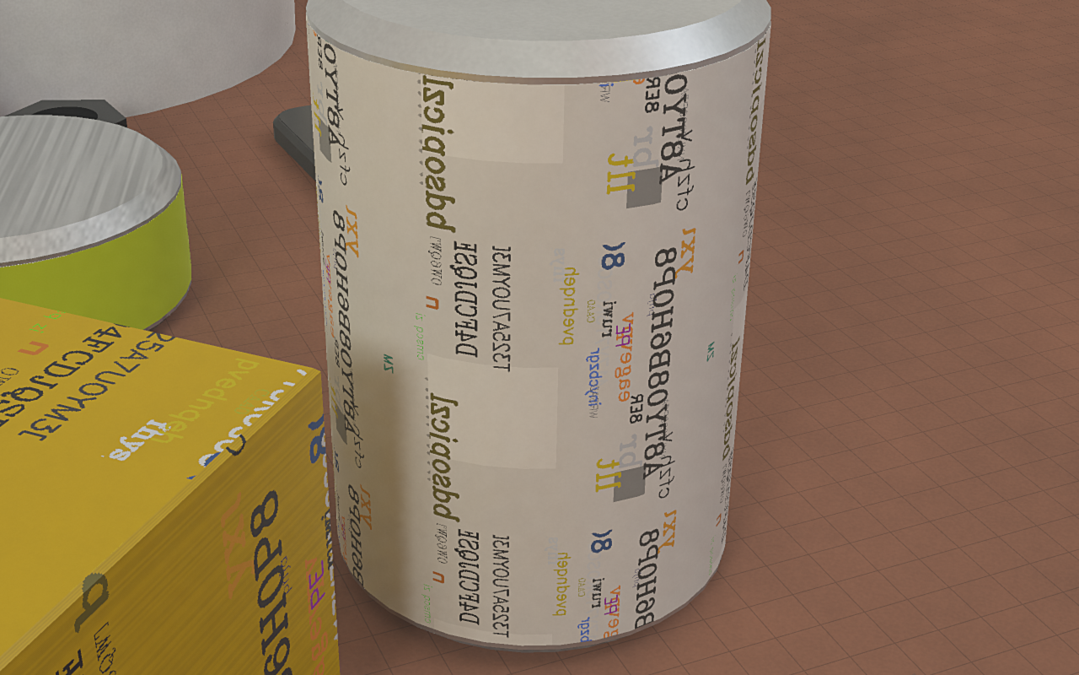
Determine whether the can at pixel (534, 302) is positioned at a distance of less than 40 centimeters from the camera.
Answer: Yes.
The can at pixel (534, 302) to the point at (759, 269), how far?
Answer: The actual distance between the can at pixel (534, 302) and the point at (759, 269) is close to 18 centimeters.
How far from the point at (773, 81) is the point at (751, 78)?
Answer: As the crow flies, the point at (751, 78) to the point at (773, 81) is 31 centimeters.
